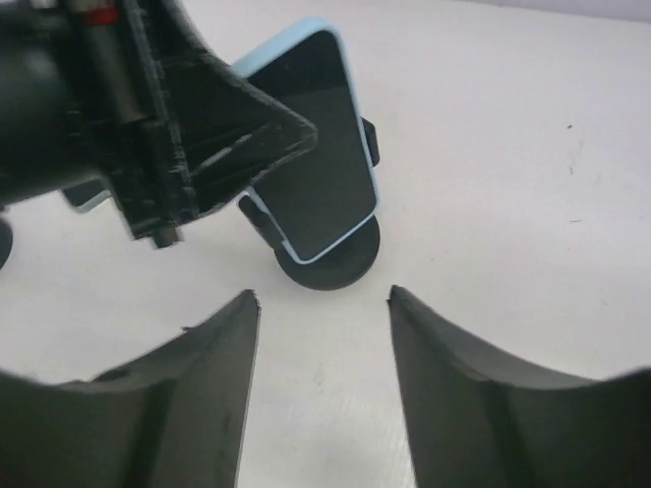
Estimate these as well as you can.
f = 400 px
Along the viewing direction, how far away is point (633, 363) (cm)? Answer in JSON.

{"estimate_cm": 34.7}

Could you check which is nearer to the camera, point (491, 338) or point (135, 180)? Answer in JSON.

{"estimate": "point (135, 180)"}

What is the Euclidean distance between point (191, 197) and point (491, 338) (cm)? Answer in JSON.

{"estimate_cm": 31.3}

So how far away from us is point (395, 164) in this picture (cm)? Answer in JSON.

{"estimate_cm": 46.5}

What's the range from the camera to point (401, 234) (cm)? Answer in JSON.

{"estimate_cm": 42.2}

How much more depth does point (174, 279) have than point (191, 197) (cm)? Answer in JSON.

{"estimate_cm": 26.2}

